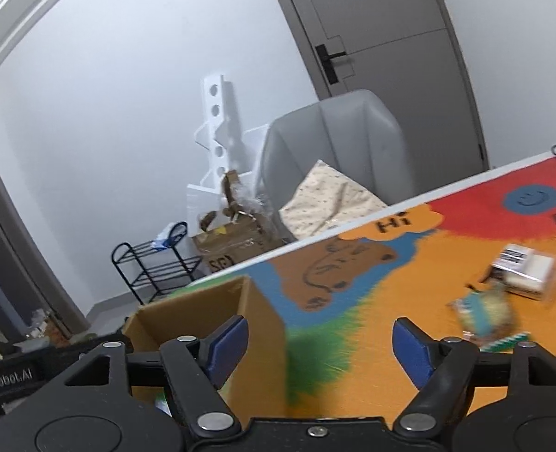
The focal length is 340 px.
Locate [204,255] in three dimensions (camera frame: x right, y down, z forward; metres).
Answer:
(-0.421, 0.162, 1.940)

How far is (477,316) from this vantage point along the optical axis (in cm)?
26.0

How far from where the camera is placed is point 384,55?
1.68 m

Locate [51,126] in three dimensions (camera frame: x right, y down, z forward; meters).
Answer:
(-1.672, -0.726, 2.049)

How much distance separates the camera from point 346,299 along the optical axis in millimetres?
404

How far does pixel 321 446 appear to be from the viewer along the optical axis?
49mm

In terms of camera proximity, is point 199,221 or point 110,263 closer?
point 199,221

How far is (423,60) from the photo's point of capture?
1.66m

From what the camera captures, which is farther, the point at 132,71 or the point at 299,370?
the point at 132,71

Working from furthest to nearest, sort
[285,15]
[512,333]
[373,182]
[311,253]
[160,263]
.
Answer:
[160,263] > [285,15] > [373,182] > [311,253] > [512,333]

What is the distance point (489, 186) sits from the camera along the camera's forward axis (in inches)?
18.97

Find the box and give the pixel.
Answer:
(215, 318)

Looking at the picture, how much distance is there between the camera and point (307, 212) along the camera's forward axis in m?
1.07

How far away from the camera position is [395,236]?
18.99 inches

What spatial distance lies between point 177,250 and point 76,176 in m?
0.99

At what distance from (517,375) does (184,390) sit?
78 millimetres

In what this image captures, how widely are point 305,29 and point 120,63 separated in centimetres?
115.0

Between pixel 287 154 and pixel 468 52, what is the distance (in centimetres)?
127.2

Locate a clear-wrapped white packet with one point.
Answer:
(529, 272)
